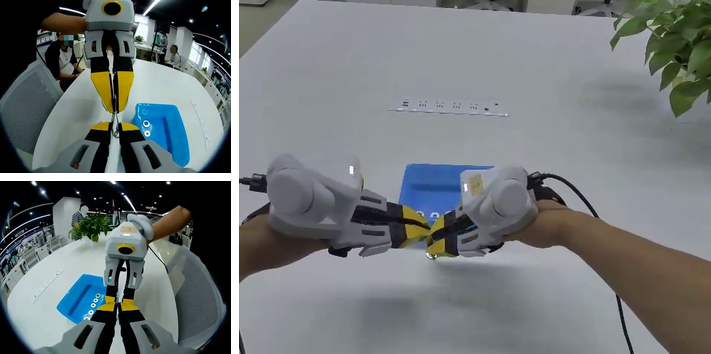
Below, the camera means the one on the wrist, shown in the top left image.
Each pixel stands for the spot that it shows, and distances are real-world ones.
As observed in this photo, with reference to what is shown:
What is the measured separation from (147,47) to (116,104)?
220.0 cm

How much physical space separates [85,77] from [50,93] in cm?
17.0

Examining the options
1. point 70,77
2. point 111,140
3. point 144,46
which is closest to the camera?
point 111,140

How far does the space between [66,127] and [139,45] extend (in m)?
2.206

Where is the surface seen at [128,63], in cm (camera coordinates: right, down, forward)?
(1.6, -3.1, 9.3)

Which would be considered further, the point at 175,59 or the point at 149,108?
the point at 175,59

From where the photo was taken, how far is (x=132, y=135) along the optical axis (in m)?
0.070

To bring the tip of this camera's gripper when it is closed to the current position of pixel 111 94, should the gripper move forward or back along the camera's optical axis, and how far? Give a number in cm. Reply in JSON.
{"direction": "back", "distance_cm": 4.4}

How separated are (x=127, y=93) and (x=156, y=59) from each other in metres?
2.288

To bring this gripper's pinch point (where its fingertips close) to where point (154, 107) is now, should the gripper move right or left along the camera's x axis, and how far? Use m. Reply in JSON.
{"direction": "right", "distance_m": 0.086}

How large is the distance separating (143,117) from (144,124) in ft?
0.063

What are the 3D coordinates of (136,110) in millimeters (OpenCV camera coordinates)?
(42, 45, 149)

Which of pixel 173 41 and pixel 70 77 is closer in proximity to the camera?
pixel 70 77

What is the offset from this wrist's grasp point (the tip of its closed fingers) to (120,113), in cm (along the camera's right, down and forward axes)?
(0.9, 0.6, 7.2)

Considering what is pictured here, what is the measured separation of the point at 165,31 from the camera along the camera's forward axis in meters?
1.024

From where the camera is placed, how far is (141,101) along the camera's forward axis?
0.238m

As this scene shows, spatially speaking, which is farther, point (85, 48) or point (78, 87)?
point (78, 87)

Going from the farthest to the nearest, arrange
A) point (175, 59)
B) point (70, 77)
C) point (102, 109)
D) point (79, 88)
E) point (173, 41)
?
point (173, 41) → point (175, 59) → point (70, 77) → point (79, 88) → point (102, 109)

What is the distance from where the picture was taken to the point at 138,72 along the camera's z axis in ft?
1.305

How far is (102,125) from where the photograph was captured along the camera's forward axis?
9.2 centimetres

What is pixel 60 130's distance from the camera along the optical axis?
0.129 meters

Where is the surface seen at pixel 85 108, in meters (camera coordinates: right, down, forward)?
(-0.086, 0.057, 0.198)

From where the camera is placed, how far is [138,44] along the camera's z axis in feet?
6.751

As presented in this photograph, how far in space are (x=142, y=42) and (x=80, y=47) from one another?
2.546m

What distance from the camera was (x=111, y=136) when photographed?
0.480 feet

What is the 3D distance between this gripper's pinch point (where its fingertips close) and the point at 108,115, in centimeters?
6.8

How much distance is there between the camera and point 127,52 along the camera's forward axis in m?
0.098
